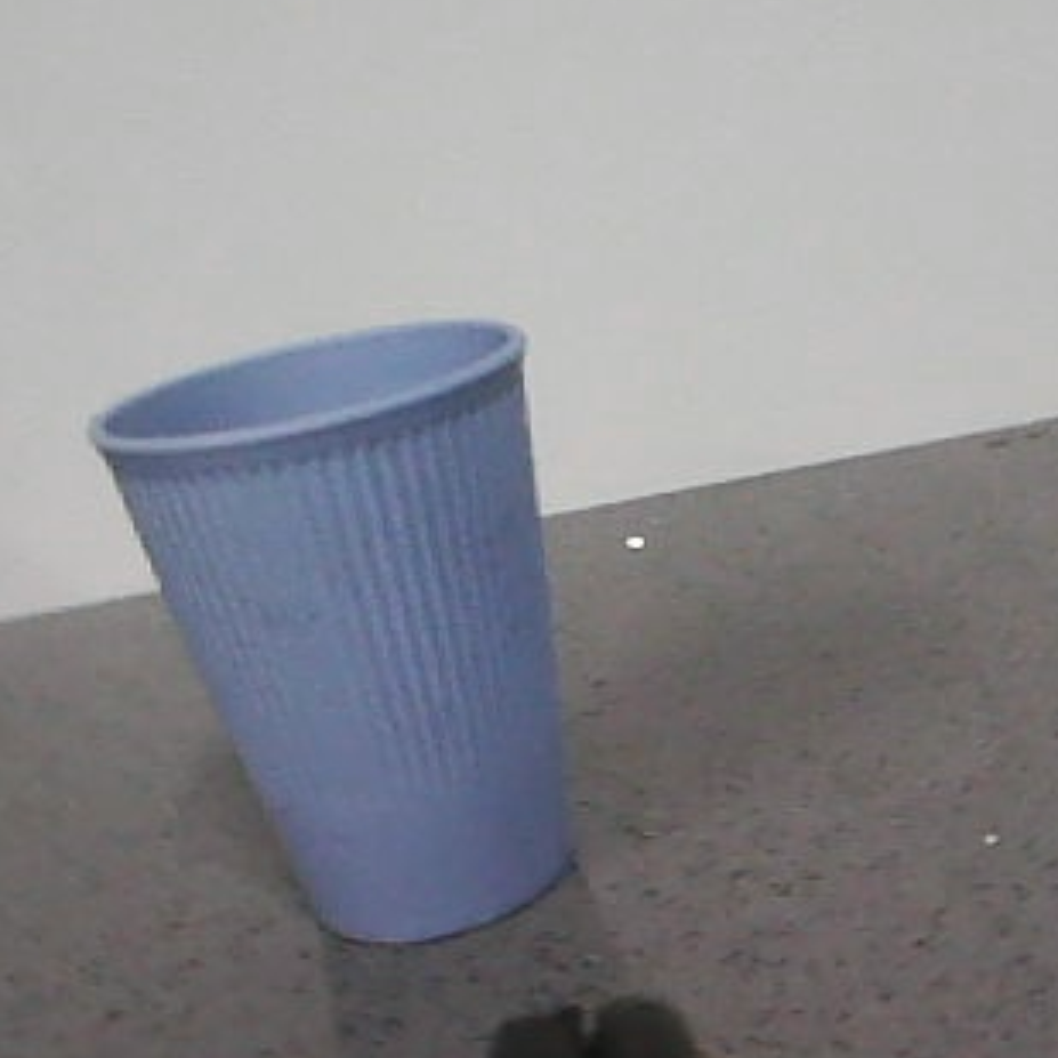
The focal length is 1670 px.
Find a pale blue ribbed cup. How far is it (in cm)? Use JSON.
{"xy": [326, 491], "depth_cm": 28.4}
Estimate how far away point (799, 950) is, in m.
0.302
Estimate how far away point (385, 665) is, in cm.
30.1
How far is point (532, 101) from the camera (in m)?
0.535
